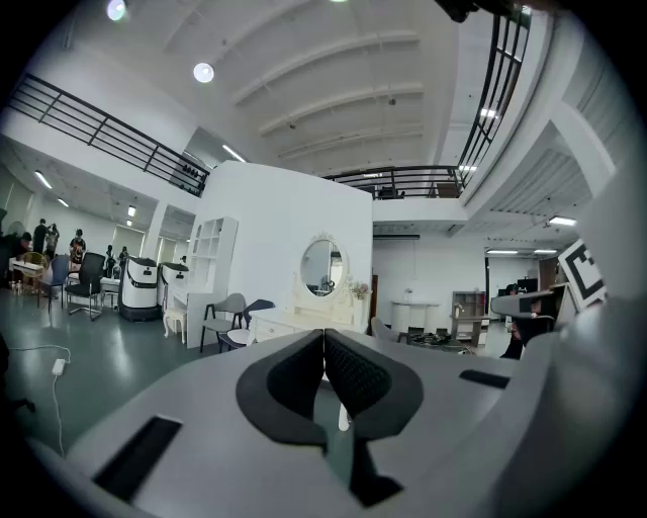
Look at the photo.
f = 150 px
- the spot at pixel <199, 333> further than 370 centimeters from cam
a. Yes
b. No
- b. No
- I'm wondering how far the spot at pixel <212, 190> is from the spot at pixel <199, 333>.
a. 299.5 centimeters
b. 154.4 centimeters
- a. 299.5 centimeters
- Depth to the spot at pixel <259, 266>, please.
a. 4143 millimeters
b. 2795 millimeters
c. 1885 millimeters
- c. 1885 millimeters
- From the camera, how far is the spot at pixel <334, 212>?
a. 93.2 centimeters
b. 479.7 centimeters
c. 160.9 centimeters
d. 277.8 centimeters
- c. 160.9 centimeters
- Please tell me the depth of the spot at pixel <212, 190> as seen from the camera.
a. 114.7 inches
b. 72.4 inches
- a. 114.7 inches
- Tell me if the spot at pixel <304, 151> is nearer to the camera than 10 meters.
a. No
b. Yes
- b. Yes
